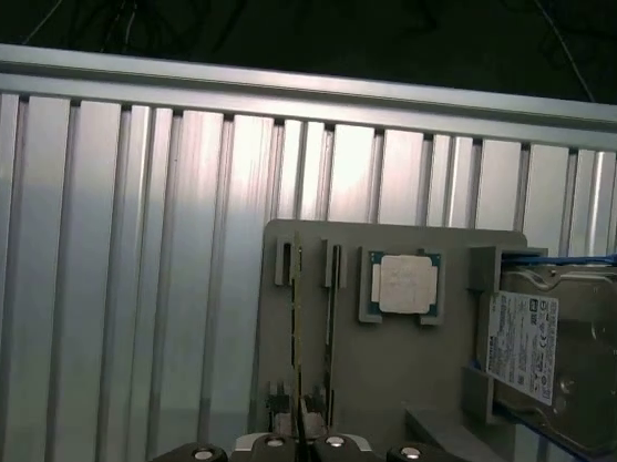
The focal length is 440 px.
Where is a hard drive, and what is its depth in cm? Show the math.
Position in the image: (553, 355)
Endpoints: (558, 266), (558, 444)
Size in pixels = 444 - 266 = 178 px
Physical size ~ 9.8 cm
Depth = focal length * physical size / size in pixels = 440 * 9.8 / 178 = 24.2 cm
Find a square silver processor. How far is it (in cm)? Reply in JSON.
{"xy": [407, 285], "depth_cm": 32.1}
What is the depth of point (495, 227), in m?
0.34
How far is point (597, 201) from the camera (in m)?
0.35
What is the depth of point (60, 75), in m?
0.33
